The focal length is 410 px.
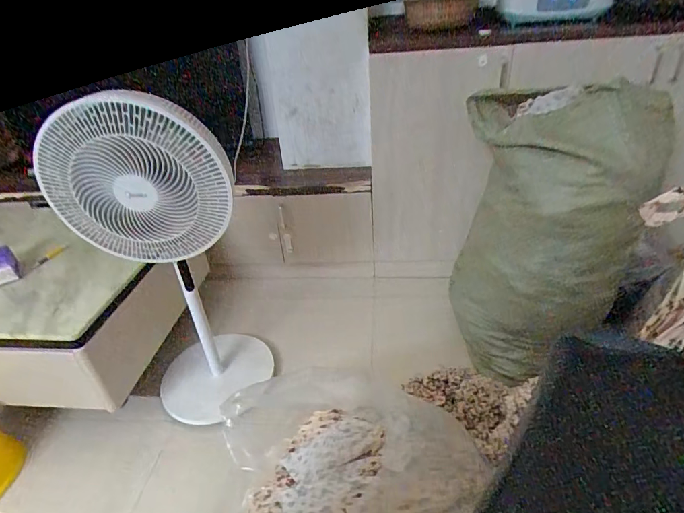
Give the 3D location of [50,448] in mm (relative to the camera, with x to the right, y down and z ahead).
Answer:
(-818, 538, 1156)

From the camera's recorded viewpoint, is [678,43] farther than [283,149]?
No

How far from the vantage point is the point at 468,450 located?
2.152 ft

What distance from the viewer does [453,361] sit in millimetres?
1397

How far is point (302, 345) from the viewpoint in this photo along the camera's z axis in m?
1.81

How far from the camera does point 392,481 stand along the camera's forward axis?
62.7cm

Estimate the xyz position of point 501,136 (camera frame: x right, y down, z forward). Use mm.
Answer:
(421, -318, 1090)

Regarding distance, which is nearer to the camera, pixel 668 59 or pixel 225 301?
pixel 668 59

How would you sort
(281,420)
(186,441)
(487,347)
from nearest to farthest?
1. (281,420)
2. (186,441)
3. (487,347)

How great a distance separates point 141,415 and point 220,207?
74.4 centimetres

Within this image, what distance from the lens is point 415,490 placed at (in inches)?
24.09

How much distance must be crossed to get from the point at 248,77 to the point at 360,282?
0.89 metres

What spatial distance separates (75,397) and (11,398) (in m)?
0.18

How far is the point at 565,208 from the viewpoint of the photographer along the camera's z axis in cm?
102.7

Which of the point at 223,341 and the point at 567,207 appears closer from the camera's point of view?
the point at 567,207

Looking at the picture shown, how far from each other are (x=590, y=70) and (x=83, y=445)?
5.610 feet

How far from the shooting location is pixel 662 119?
950 millimetres

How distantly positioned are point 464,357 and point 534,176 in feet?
2.06

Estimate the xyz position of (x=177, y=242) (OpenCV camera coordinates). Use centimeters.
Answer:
(-35.7, -3.1, 89.6)

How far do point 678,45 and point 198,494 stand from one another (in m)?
1.70

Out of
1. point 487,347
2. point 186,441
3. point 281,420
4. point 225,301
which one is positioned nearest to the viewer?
point 281,420

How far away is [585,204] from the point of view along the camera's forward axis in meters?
1.00

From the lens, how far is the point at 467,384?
110.2 cm
